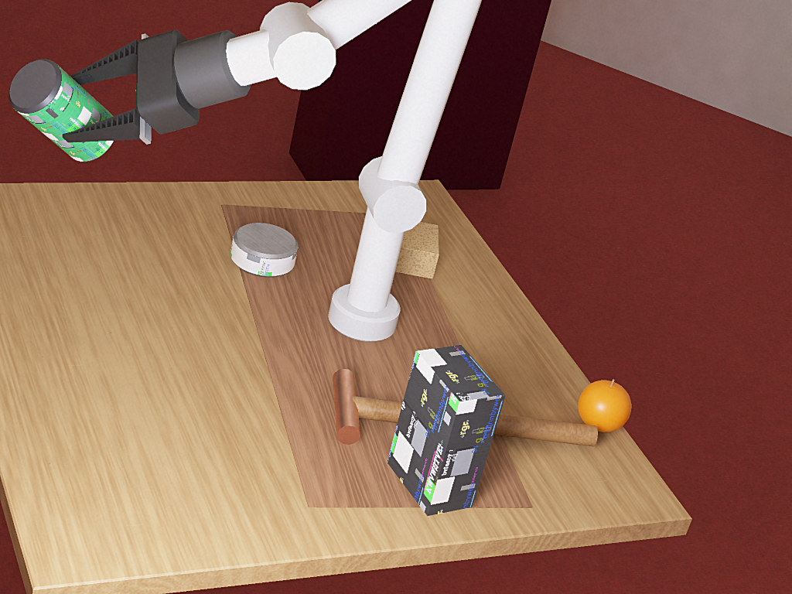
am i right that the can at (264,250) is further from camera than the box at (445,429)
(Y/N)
Y
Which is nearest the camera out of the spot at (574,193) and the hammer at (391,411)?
The hammer at (391,411)
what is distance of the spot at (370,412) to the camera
6.3 ft
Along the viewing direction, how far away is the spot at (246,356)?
6.5 ft
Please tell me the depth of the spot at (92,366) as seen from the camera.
6.3 ft
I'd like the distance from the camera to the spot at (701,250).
13.1 ft
